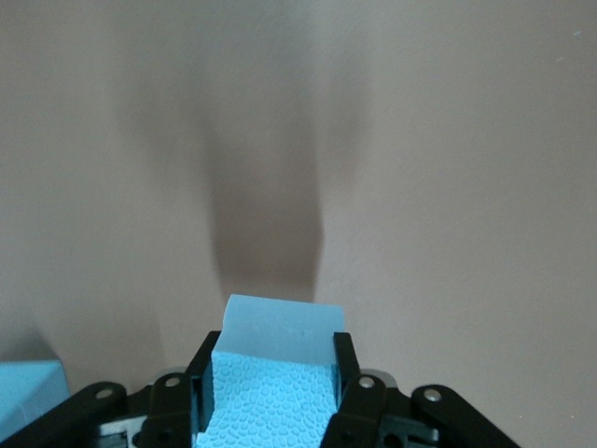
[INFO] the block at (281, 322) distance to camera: 166 mm
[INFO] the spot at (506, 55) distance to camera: 203 mm
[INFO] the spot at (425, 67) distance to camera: 204 mm
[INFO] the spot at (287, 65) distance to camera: 202 mm
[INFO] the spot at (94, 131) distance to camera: 212 mm
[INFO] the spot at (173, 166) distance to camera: 219 mm
